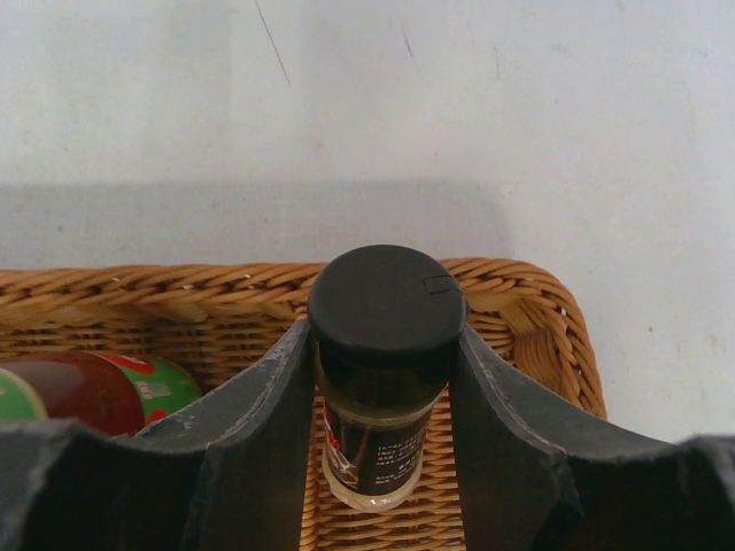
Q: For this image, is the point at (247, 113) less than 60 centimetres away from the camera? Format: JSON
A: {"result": true}
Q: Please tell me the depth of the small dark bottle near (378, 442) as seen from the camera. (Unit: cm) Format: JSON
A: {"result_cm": 14.5}
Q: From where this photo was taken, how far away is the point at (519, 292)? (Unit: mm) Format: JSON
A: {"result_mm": 216}
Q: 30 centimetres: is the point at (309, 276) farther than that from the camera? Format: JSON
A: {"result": false}
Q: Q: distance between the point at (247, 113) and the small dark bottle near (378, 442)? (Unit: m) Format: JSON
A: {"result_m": 0.219}
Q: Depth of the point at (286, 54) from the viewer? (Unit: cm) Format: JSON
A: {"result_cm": 30.1}
